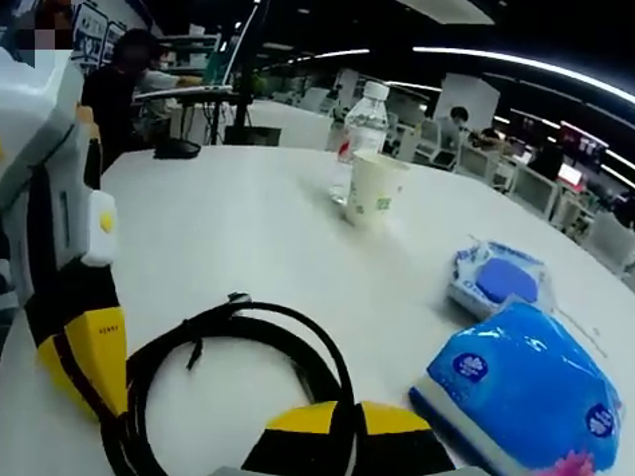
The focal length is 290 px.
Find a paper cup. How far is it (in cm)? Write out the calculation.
Position in the image: (375, 184)
Endpoints: (350, 187), (396, 194)
Size in pixels = √((396 - 350)² + (194 - 187)²) = 47 px
True size ≈ 5.5 cm
Depth = focal length · true size / size in pixels = 290 · 5.5 / 47 = 33.9 cm
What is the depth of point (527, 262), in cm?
34.1
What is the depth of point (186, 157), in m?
0.447
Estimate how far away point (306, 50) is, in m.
4.351
